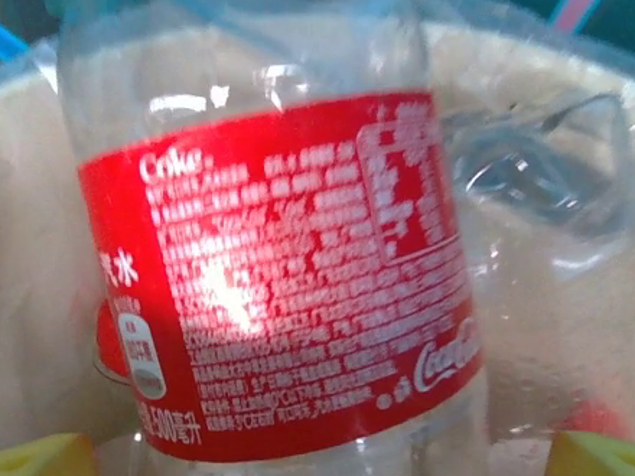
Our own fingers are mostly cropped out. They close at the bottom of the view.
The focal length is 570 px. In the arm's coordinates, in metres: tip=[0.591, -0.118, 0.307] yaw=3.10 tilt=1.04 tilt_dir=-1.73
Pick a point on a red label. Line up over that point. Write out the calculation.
Red label: pixel (283, 257)
Where the gripper would land: (320, 462)
Gap right in the picture ≈ -0.012 m
Gap up in the picture ≈ 0.019 m
Picture right, in the arm's axes = (cos(yaw), sin(yaw)) = (cos(3.10), sin(3.10)) = (-0.999, 0.042)
Picture up, in the arm's axes = (-sin(yaw), cos(yaw)) = (-0.042, -0.999)
Move = gap right × picture right + gap up × picture up = -0.012 × (-0.999, 0.042) + 0.019 × (-0.042, -0.999) = (0.011, -0.019) m
Target = tip + move = (0.591, -0.118) + (0.011, -0.019) = (0.602, -0.137) m
Length of the move = √(0.011² + (-0.019)²) = 0.022 m
Already lined up (within 0.02 m)? 0.022 ≥ 0.02, so no
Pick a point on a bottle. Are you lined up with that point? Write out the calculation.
Bottle: pixel (336, 232)
Where the gripper would land: (320, 462)
Gap right in the picture ≈ -0.005 m, after correcting for the viewing angle (in raw pixels, the point is right of the landing spot)
Gap up in the picture ≈ 0.022 m
Picture right, in the arm's axes = (cos(yaw), sin(yaw)) = (cos(3.10), sin(3.10)) = (-0.999, 0.042)
Picture up, in the arm's axes = (-sin(yaw), cos(yaw)) = (-0.042, -0.999)
Move = gap right × picture right + gap up × picture up = -0.005 × (-0.999, 0.042) + 0.022 × (-0.042, -0.999) = (0.004, -0.022) m
Target = tip + move = (0.591, -0.118) + (0.004, -0.022) = (0.595, -0.140) m
Length of the move = √(0.004² + (-0.022)²) = 0.022 m
Lined up (within 0.02 m)? 0.022 ≥ 0.02, so no
